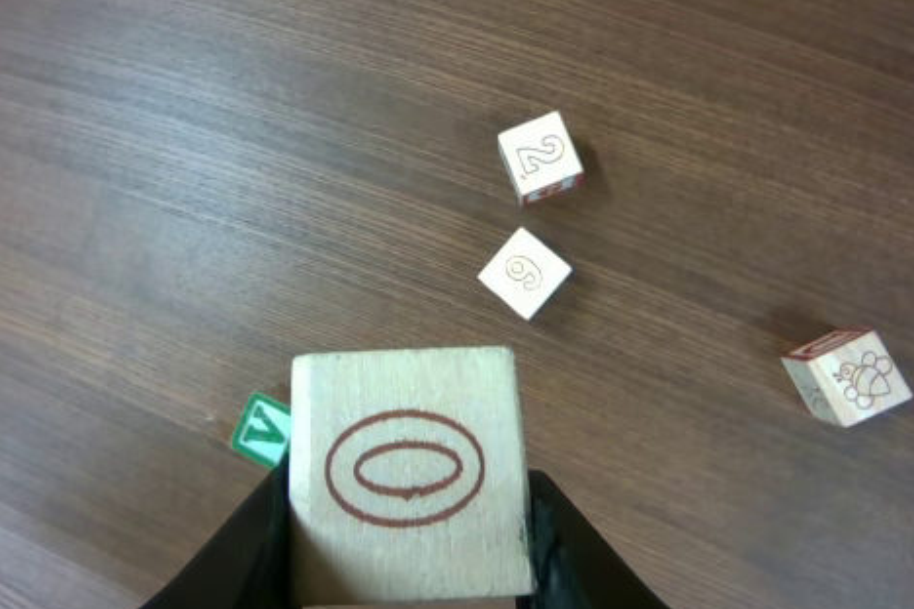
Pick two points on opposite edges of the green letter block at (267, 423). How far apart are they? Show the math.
Real span ≈ 2.8 cm
Opposite edges: (251, 457), (278, 403)
Apparent span = √((278 - 251)² + (457 - 403)²) = 60 px
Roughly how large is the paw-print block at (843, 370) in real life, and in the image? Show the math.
Real span ≈ 3.7 cm
Opposite edges: (826, 334), (866, 419)
Apparent span = √((866 - 826)² + (419 - 334)²) = 94 px
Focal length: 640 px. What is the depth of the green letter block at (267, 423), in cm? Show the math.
Distance from the camera = focal length · real span / apparent span = 640 · 2.8 / 60 = 29.9 cm
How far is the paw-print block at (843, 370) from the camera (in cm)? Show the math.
Distance from the camera = focal length · real span / apparent span = 640 · 3.7 / 94 = 25.2 cm
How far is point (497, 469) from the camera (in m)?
0.082
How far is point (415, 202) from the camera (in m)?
0.319
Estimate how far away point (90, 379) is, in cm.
34.0
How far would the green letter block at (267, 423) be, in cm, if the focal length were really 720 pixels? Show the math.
Distance from the camera = focal length · real span / apparent span = 720 · 2.8 / 60 = 33.6 cm
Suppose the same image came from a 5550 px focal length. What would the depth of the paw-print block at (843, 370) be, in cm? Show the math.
Distance from the camera = focal length · real span / apparent span = 5550 · 3.7 / 94 = 218.5 cm
